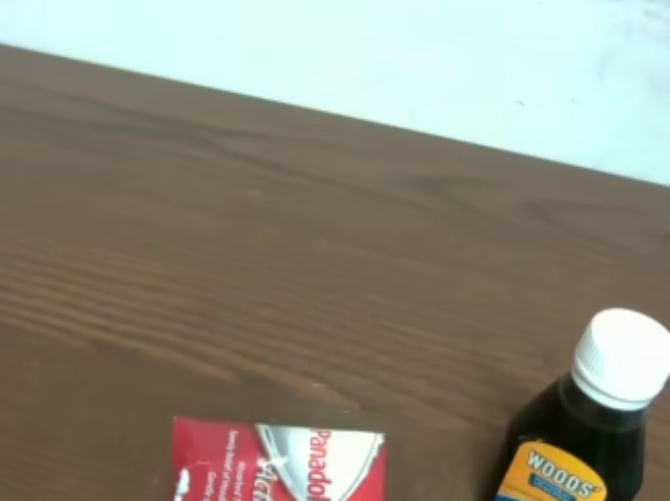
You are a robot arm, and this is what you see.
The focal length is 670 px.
Give me the width of the white cap at pixel x=627, y=352, please.
[a] 0.019 meters
[b] 0.029 meters
=> b
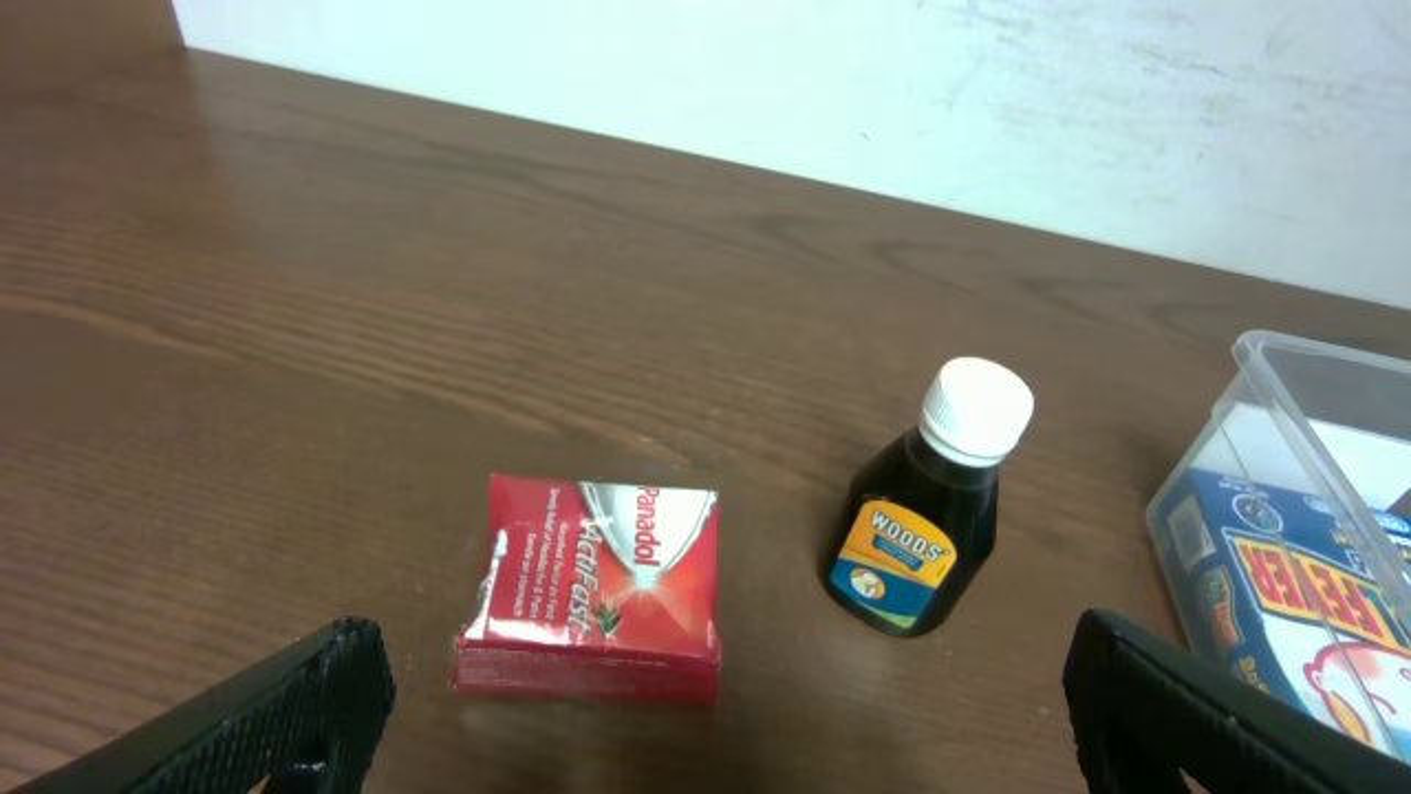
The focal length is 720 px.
Give me the width of the small dark brown bottle at pixel x=909, y=552, please.
[a] 0.192 meters
[b] 0.075 meters
[c] 0.120 meters
[d] 0.047 meters
=> d
